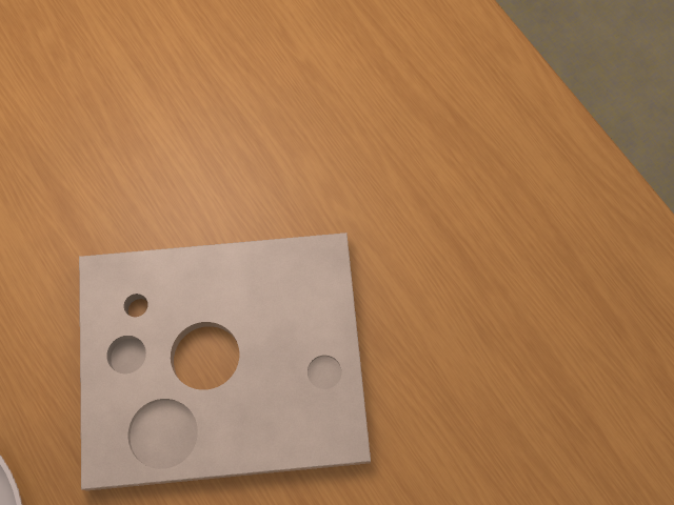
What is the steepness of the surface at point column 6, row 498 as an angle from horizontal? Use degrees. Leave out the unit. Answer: 33
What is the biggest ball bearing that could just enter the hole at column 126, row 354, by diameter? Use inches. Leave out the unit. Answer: 1.0
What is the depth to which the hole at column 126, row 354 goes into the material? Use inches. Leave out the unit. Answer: 0.4
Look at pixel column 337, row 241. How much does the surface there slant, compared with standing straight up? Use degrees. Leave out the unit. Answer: 90
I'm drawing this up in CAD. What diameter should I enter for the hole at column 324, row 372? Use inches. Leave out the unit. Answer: 0.9
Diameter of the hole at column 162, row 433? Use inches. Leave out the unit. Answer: 1.7
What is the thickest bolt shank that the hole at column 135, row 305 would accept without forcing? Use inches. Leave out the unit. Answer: 0.6
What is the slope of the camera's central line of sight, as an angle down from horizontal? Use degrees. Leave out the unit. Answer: 72
